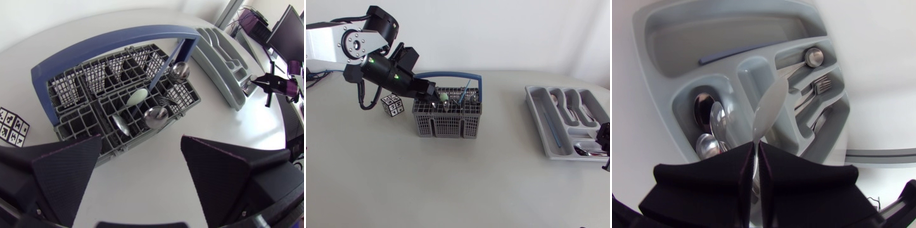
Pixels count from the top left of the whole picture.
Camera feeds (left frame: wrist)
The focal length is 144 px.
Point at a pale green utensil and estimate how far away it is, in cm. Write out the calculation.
Location: (136, 97)
Opposite edges: (128, 106), (146, 88)
Size in pixels = sqrt((146 - 128)**2 + (106 - 88)**2) = 25 px
Real size ~ 3.0 cm
Distance from the camera = focal length * real size / size in pixels = 144 * 3.0 / 25 = 17.3 cm
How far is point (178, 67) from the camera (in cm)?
22.2
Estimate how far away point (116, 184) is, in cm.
24.2
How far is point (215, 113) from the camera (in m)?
0.380
